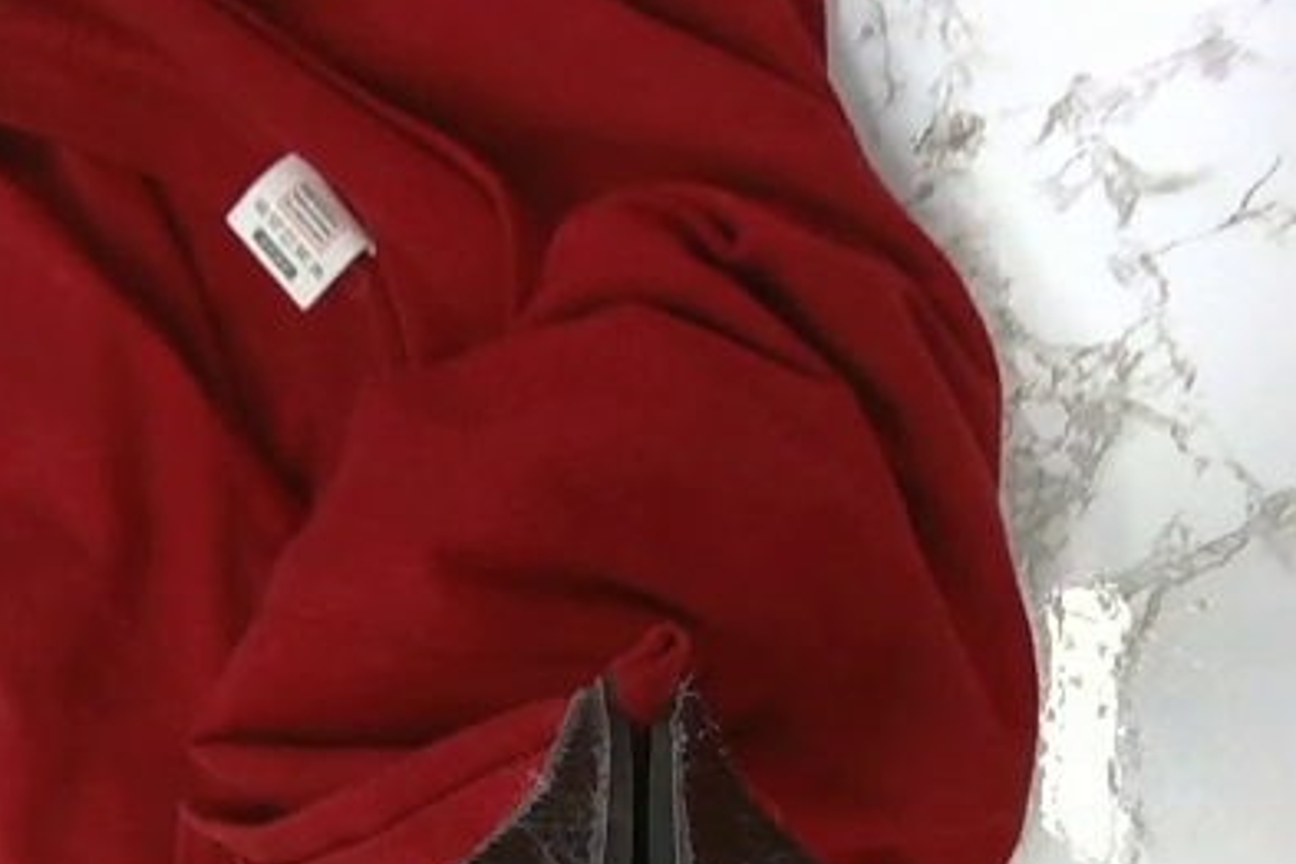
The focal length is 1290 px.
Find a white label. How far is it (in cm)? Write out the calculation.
Position in the image: (298, 229)
Edge pixels: (258, 183), (339, 274)
Size in pixels = √((339 - 258)² + (274 - 183)²) = 122 px
True size ≈ 2.5 cm
Distance from the camera = focal length · true size / size in pixels = 1290 · 2.5 / 122 = 26.4 cm
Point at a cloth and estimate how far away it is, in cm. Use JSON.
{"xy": [166, 605], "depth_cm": 25.9}
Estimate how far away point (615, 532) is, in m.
0.211
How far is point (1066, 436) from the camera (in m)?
0.244
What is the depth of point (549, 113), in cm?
24.1
